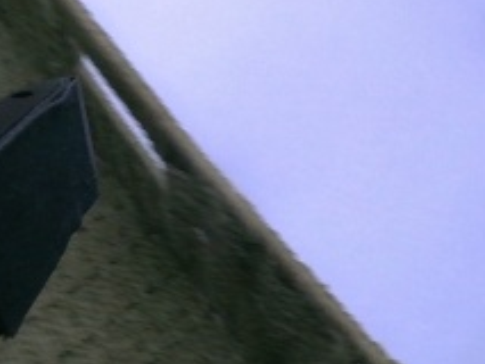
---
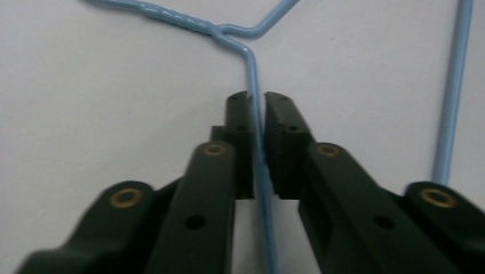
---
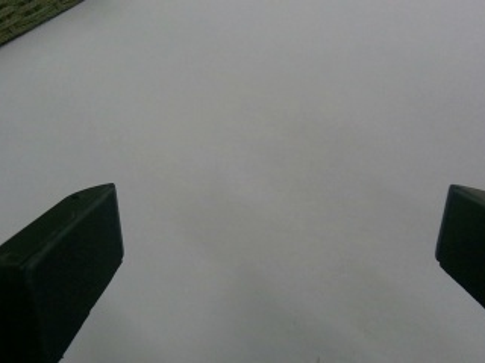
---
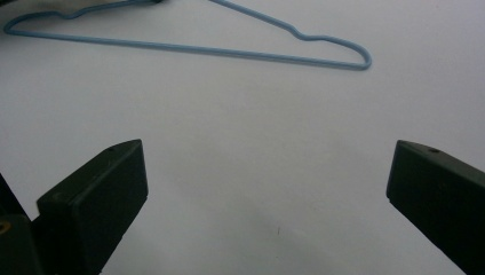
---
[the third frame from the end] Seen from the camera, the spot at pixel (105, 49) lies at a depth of 11.0 cm.
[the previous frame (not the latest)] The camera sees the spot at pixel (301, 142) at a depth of 23.4 cm.
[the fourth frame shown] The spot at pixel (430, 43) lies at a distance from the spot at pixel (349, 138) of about 15.2 cm.
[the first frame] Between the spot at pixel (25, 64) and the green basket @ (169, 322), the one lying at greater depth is the spot at pixel (25, 64).
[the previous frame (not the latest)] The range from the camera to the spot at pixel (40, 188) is 24.1 cm.
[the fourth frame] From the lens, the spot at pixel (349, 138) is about 19.5 cm away.
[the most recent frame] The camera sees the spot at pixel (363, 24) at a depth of 26.5 cm.
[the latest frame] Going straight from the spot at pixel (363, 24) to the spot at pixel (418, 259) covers 22.8 cm.
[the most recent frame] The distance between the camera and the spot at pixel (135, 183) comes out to 8.4 cm.
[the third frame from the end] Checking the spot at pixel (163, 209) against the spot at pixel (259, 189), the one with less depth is the spot at pixel (163, 209).
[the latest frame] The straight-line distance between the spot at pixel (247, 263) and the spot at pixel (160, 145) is 10.9 cm.
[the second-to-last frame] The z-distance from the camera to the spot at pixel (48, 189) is 23.9 cm.
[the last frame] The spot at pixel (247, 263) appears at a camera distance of 15.3 cm.
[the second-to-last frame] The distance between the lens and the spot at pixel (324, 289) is 17.9 cm.
